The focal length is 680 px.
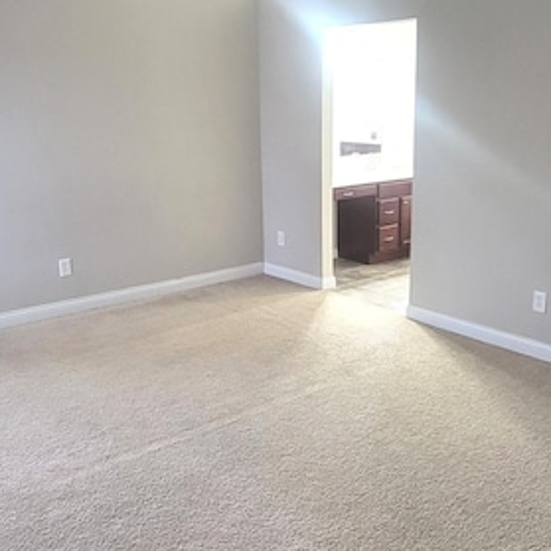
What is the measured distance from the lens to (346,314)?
15.4 ft

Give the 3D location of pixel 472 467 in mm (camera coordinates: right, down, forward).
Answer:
(804, 773, 2786)

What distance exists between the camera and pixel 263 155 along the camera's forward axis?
551cm

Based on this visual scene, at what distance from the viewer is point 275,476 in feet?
9.00

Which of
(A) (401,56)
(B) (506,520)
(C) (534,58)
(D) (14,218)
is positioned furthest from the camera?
(A) (401,56)

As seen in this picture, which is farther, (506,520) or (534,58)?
(534,58)

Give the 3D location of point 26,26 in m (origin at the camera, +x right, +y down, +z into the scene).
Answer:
(-1.59, -1.60, 4.24)

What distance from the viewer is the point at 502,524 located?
7.96 ft

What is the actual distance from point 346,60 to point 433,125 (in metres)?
2.60

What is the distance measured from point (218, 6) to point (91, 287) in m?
2.32

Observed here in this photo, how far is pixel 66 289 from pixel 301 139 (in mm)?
2055

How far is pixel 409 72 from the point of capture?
691 cm

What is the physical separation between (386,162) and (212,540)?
5.07 m

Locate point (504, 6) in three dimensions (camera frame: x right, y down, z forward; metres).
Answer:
(1.26, -1.48, 3.64)

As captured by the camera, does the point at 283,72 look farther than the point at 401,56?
No

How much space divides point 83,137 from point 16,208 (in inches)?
26.0

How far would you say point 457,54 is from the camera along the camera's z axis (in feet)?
12.9

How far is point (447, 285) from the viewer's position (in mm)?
4311

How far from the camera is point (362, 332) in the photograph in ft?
14.2

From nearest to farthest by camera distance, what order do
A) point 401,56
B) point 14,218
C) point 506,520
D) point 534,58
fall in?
point 506,520, point 534,58, point 14,218, point 401,56

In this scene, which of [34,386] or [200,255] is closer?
[34,386]

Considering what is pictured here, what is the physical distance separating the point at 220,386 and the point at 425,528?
1472mm

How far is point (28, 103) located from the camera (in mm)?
4345
